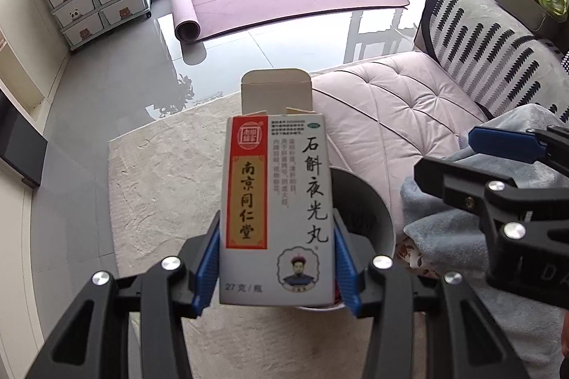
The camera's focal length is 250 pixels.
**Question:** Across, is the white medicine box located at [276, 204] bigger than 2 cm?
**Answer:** Yep

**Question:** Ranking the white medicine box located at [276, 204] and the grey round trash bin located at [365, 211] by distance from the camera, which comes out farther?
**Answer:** grey round trash bin

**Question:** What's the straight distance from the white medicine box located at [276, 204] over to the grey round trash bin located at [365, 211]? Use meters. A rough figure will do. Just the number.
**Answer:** 0.33

